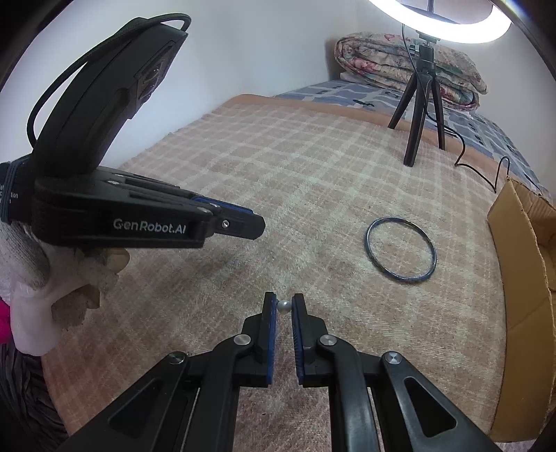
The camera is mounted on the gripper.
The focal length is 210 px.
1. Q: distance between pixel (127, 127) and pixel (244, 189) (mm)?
351
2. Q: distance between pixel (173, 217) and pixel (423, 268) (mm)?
177
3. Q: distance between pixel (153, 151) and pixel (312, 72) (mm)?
792
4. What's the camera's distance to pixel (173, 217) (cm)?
6.8
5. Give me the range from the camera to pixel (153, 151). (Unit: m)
0.352
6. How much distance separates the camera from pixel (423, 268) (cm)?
14.6
